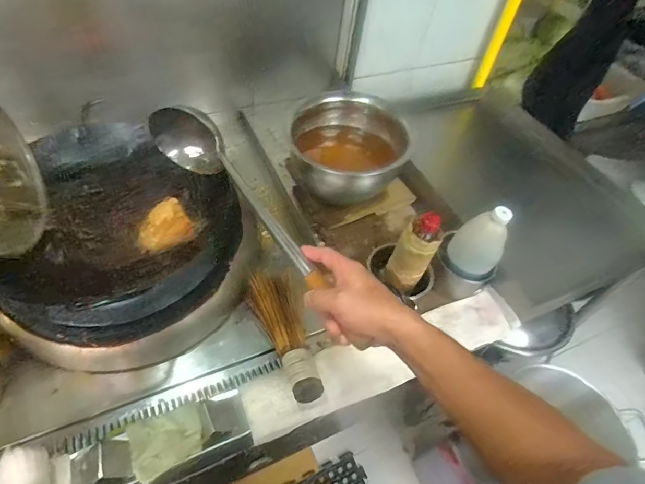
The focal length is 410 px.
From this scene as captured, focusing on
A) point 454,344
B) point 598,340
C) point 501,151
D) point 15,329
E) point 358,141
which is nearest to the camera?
point 454,344

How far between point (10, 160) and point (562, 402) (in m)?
1.227

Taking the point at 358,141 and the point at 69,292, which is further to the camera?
the point at 358,141

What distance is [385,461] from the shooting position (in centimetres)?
129.6

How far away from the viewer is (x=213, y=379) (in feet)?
2.512

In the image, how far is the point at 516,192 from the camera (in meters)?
1.541

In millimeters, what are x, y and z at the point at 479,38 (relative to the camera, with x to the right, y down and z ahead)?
(501, -649, 1326)

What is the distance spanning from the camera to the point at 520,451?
0.402 meters

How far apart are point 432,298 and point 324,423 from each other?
68.3cm

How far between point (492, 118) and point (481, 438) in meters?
1.261

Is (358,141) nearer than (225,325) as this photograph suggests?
No

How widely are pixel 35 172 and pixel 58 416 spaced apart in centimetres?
42.5

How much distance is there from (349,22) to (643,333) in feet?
4.933

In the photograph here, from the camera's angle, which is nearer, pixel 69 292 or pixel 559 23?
pixel 69 292

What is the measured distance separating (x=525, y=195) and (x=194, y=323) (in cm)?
125.6

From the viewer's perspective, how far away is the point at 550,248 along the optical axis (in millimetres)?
1596

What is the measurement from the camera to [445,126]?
1.623 m

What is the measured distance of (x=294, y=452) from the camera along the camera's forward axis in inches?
50.14

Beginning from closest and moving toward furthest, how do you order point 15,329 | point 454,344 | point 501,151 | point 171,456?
point 454,344 < point 171,456 < point 15,329 < point 501,151

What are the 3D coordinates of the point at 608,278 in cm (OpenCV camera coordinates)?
(101.2, 12.9, 150.8)

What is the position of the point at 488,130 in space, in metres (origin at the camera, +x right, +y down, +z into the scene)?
(0.585, -0.393, 1.478)

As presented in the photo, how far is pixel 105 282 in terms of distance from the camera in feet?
2.181

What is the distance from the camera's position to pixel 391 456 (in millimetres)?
1299
